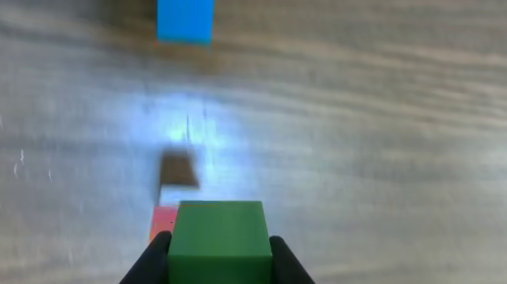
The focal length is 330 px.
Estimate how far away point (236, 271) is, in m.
0.08
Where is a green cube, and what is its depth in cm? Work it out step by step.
Pixel: (220, 249)
Endpoints: (169, 264), (270, 264)
Size in the image = 270 − 169 = 101 px
True size ≈ 2.5 cm
Depth = focal length × true size / size in the image = 330 × 2.5 / 101 = 8.2 cm
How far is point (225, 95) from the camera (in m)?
0.20
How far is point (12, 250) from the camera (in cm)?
22.6
